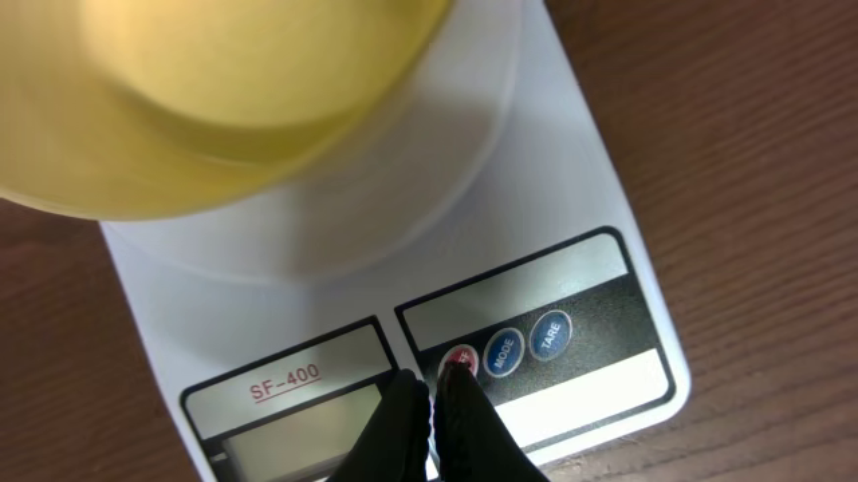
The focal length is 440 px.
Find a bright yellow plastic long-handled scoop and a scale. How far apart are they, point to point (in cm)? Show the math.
Bright yellow plastic long-handled scoop: at (177, 101), depth ≈ 11.2 cm
Scale: at (487, 272), depth ≈ 12.5 cm
Offset across the image ≈ 9.4 cm
Depth offset = 12.5 − 11.2 = 1.3 cm
Straight-line distance = √(offset across the image² + depth offset²) = √(9.4² + 1.3²) = 9.5 cm
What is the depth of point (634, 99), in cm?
14.2
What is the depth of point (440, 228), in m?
0.125
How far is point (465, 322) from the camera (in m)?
0.126
